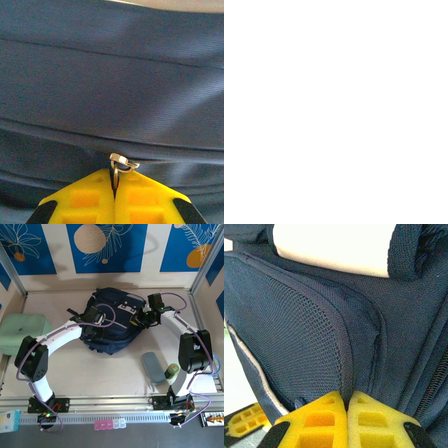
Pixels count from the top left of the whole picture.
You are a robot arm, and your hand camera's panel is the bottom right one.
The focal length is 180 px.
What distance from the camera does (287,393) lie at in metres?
0.143

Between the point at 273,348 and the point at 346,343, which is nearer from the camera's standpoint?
the point at 346,343

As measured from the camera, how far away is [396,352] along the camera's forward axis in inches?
4.64

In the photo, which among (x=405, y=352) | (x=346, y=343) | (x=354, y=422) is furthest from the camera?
(x=405, y=352)

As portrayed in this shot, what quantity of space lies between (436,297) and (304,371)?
8.9 centimetres

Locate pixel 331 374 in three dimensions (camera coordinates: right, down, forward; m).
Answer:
(-0.002, 0.020, 0.093)

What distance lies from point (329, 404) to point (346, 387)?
1.3 centimetres

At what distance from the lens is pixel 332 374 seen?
9.3cm

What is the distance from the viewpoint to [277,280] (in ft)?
0.390

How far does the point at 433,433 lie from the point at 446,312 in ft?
0.296

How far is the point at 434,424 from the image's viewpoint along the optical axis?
0.129 metres

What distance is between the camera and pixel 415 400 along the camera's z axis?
126mm

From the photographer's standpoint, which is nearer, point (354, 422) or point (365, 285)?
point (354, 422)

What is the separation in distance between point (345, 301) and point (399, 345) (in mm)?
46

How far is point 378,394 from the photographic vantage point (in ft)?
0.408

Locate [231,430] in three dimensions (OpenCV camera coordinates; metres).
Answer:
(-0.120, 0.109, 0.215)

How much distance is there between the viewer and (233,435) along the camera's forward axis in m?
0.209
